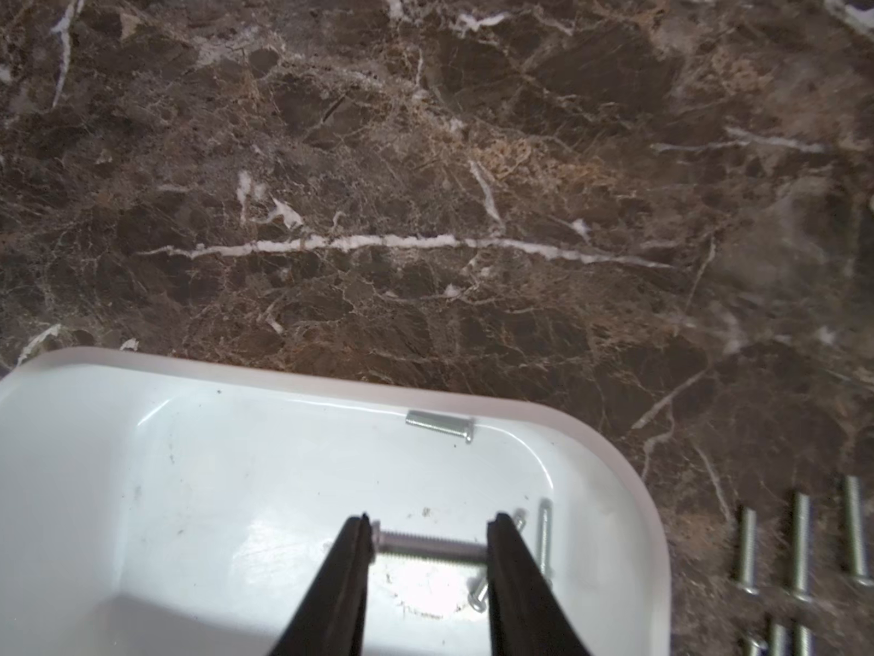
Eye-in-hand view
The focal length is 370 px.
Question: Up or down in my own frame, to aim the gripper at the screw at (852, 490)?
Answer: down

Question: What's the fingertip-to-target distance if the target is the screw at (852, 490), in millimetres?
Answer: 210

